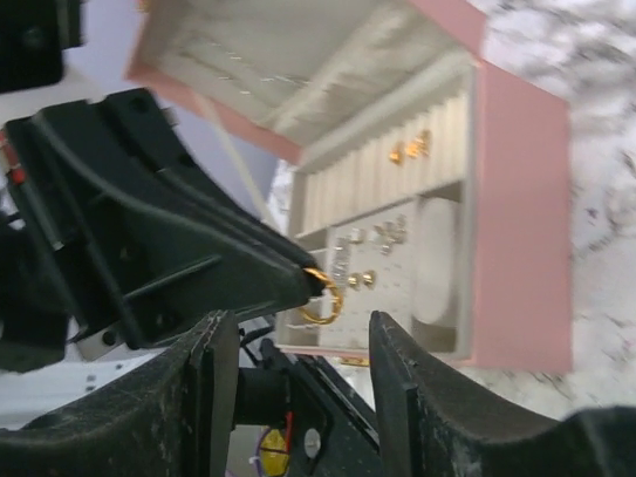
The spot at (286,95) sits 0.409m from the camera.
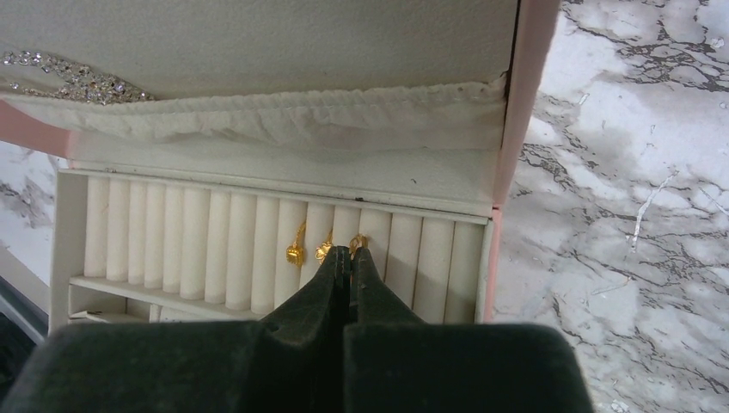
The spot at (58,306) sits 0.206m from the camera.
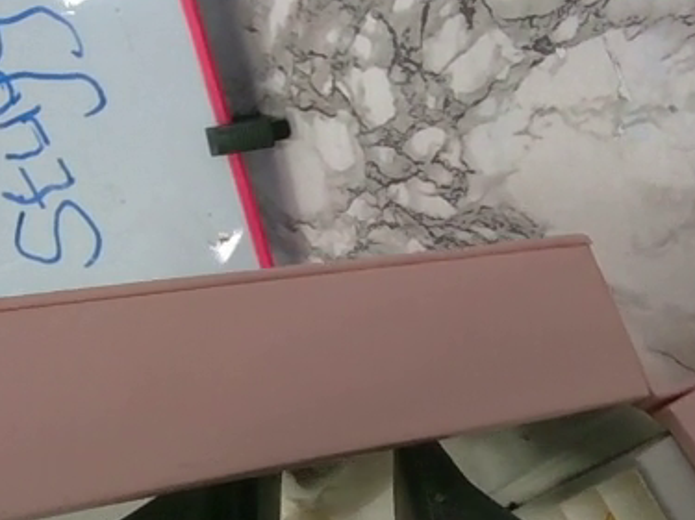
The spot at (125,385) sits 0.107m from the camera.
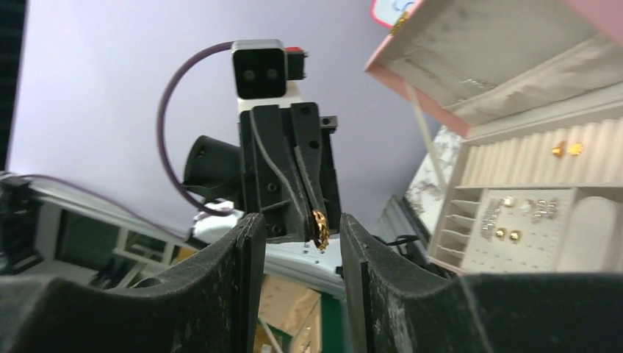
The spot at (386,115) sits 0.747m from the camera.
